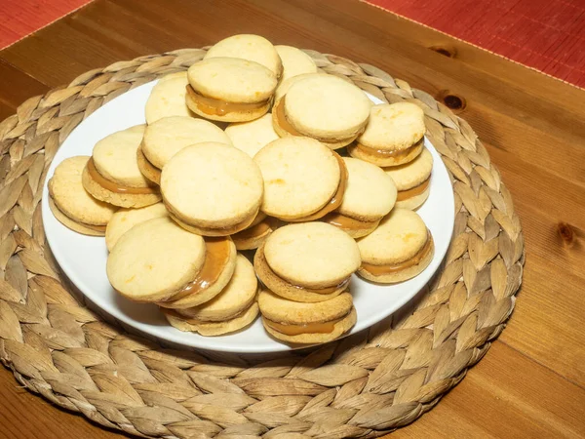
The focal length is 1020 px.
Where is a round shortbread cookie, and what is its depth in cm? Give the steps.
Pixel: (213, 186)
Opposite edges: (161, 176), (261, 196)
Apparent size = √((261 - 161)² + (196 - 176)²) = 102 px
Actual size ≈ 6.2 cm
Distance = focal length × actual size / apparent size = 1020 × 6.2 / 102 = 62.0 cm
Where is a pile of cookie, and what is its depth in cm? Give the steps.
Pixel: (253, 196)
Opposite edges: (52, 202), (429, 187)
Apparent size = √((429 - 52)² + (202 - 187)²) = 377 px
Actual size ≈ 24.0 cm
Distance = focal length × actual size / apparent size = 1020 × 24.0 / 377 = 64.9 cm
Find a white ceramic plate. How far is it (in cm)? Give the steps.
Pixel: (255, 337)
Opposite edges: (45, 222), (431, 275)
Apparent size = √((431 - 45)² + (275 - 222)²) = 390 px
Actual size ≈ 24.8 cm
Distance = focal length × actual size / apparent size = 1020 × 24.8 / 390 = 64.9 cm
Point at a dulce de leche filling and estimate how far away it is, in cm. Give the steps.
Pixel: (303, 327)
Opposite edges: (266, 325), (345, 316)
Apparent size = √((345 - 266)² + (325 - 316)²) = 80 px
Actual size ≈ 4.8 cm
Distance = focal length × actual size / apparent size = 1020 × 4.8 / 80 = 61.2 cm
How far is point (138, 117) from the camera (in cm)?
74.2
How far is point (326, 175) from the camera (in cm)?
63.7
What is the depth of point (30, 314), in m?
0.67
